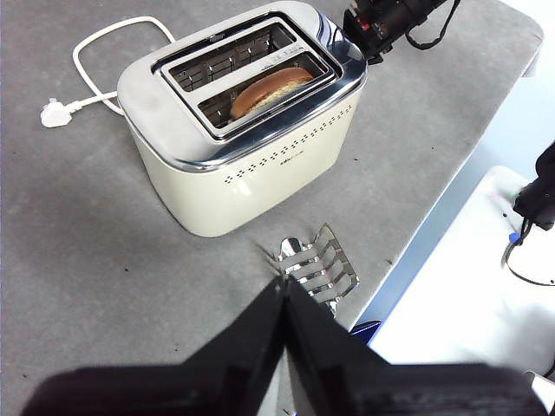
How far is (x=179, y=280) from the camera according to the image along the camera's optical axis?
47.9cm

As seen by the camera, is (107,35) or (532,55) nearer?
(107,35)

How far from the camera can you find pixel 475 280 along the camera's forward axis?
51.8 cm

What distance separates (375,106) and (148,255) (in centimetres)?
41.3

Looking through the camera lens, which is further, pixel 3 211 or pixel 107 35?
pixel 107 35

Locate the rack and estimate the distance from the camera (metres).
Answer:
(318, 269), 0.499 metres

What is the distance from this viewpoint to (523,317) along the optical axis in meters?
0.500

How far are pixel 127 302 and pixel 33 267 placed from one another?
121 mm

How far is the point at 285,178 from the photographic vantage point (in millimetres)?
466

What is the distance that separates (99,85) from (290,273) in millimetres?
406

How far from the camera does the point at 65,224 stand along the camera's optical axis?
1.631 feet

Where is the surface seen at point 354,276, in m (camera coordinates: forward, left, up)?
(0.446, -0.080, -0.077)

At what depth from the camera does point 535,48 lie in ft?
2.418

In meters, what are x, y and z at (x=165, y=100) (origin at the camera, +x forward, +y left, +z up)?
(0.373, 0.112, 0.102)

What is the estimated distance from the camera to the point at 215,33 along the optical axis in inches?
16.64

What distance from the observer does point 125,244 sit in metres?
0.493

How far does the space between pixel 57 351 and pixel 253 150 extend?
1.021 feet

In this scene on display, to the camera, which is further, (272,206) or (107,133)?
(107,133)
